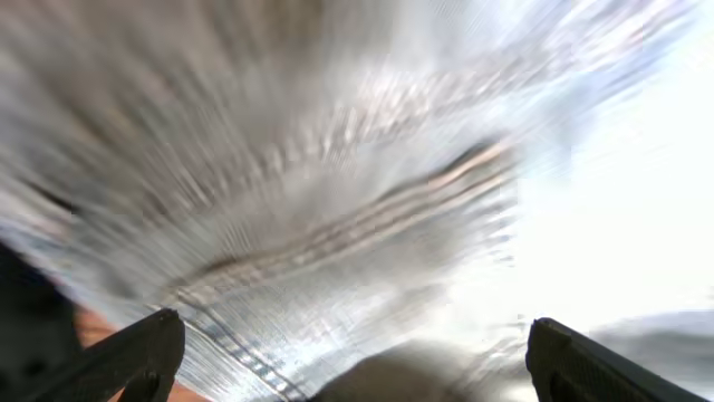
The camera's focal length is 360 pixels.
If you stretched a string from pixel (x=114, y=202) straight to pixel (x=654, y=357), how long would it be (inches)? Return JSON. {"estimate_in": 9.9}
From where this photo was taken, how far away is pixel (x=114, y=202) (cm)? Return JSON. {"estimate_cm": 11.8}
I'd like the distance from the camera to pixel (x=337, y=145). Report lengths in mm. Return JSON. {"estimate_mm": 111}
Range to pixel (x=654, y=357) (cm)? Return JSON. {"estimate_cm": 18.2}
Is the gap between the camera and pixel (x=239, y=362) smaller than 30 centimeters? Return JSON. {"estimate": true}
